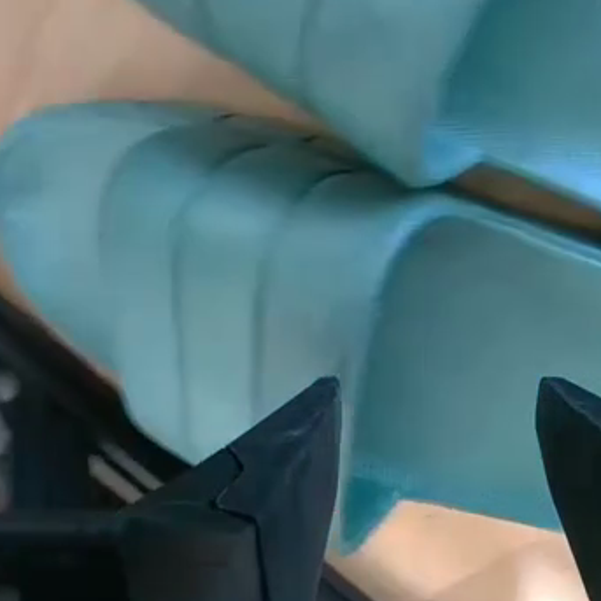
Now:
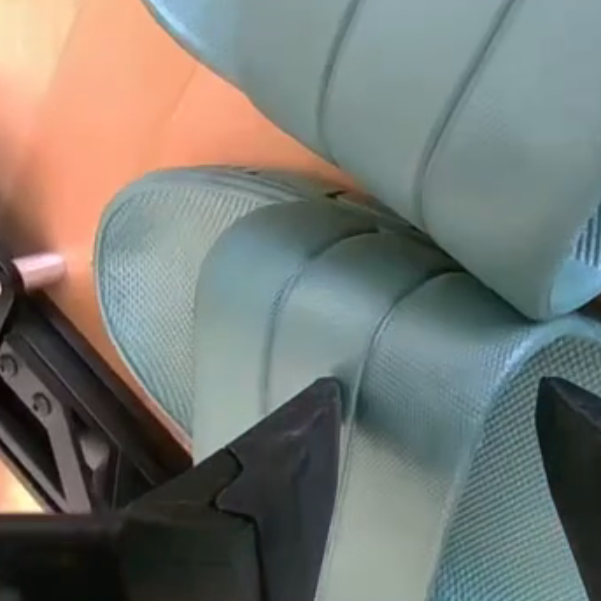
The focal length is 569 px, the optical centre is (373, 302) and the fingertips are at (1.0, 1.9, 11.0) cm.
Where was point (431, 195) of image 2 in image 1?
[312, 68]
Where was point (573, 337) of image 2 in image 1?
[451, 217]
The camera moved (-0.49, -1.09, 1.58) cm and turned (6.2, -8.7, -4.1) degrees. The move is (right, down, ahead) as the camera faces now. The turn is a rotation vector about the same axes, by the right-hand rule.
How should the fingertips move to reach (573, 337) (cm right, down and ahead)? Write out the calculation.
Match in image 1: (451, 217)
Lens distortion: small
With the camera's turn undone = (451, 217) rotated by (-6.2, 8.7, 4.1) degrees = (544, 287)
Disparity in y = 287 − 337 = -50 px
Pixels from centre = 287 − 302 = -15 px
Depth = (focal length × move down − pixels from centre × move ahead) ÷ disparity = (569 × (-1.09) − (-15) × 1.58) ÷ (-50) = (-620.21 − (-23.7)) ÷ (-50) = -596.51 ÷ (-50) = 11.9 cm
Right of the camera = (x − centre x) × depth ÷ focal length = (573 − 373) × 11.9 ÷ 569 = 4.2 cm
Down from the camera = (y − centre y) × depth ÷ focal length = (337 − 302) × 11.9 ÷ 569 = 0.7 cm
From the fingertips = (right, down, depth) − fingertips = (4.2, 0.7, 11.9) − (1.0, 1.9, 11.0) = (3.2, -1.2, 0.9) cm
Between the fingers? maybe
